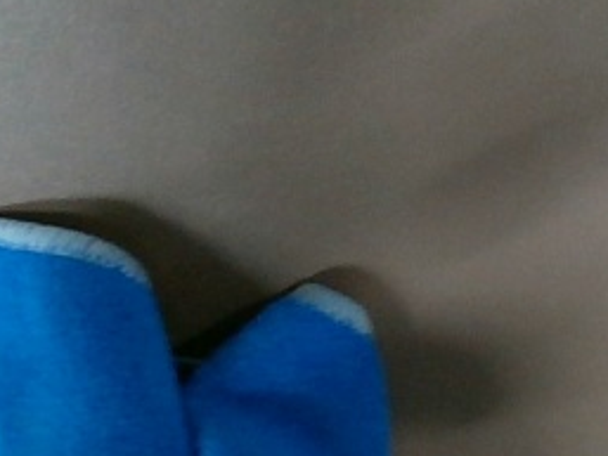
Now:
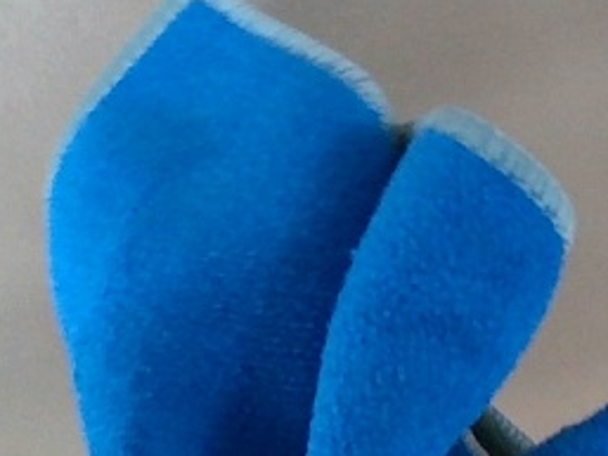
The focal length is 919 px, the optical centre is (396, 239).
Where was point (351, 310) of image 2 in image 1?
moved
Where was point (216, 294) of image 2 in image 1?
moved
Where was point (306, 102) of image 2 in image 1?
moved
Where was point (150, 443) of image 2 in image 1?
moved
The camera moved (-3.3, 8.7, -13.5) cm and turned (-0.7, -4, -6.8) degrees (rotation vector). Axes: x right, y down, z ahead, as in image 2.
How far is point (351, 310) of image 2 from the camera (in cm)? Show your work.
Match in image 1: it moved, so can't triangulate
Depth by eye ≈ 15.6 cm
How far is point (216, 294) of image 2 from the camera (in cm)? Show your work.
Match in image 1: it moved, so can't triangulate
Depth by eye ≈ 16.4 cm
